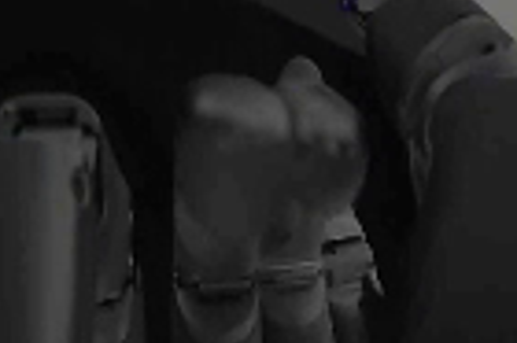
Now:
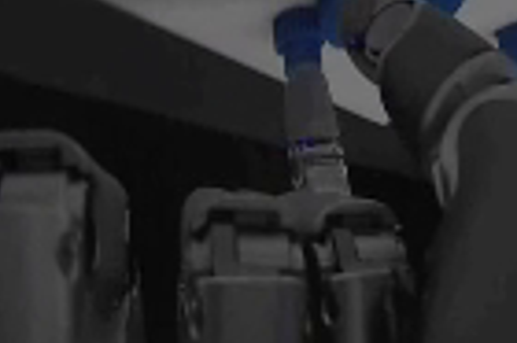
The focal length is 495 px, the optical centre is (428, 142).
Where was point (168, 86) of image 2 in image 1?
out of view
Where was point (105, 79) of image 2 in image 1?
out of view
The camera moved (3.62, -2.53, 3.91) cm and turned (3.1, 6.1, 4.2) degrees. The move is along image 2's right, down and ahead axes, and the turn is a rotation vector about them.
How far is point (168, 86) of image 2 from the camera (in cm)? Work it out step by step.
Same point in image 1: out of view, so can't triangulate
Estimated depth ≈ 22.3 cm
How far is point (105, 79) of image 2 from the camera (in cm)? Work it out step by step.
Same point in image 1: out of view, so can't triangulate
Estimated depth ≈ 19.8 cm
